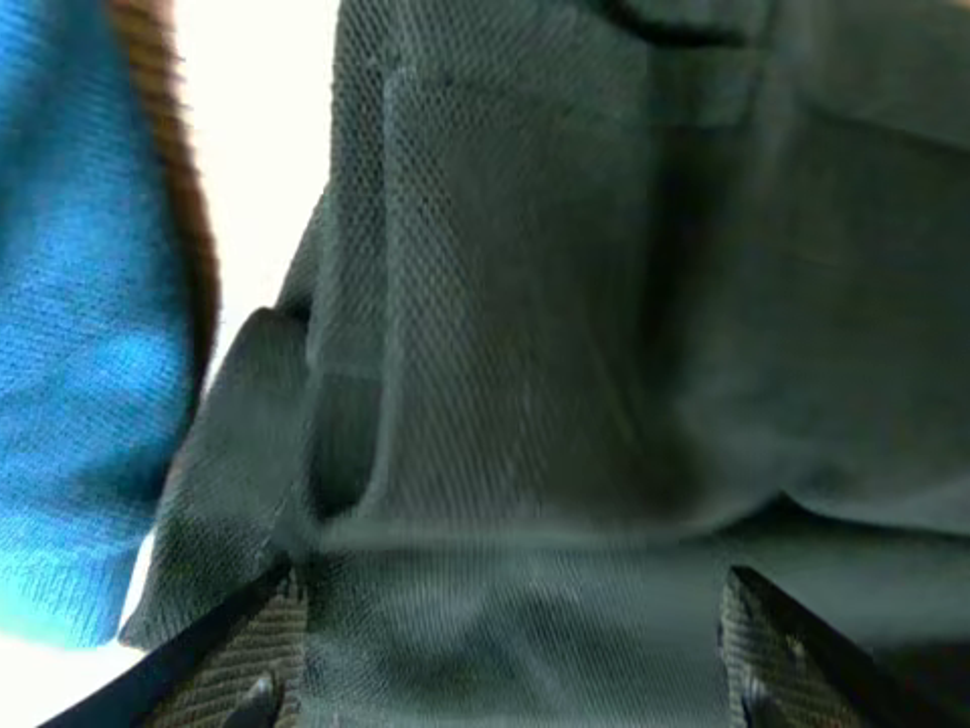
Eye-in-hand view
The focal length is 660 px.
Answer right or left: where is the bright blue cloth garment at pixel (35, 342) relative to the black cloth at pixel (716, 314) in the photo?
left
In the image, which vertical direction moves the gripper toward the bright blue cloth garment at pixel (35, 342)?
up
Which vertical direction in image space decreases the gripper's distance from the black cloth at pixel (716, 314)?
up
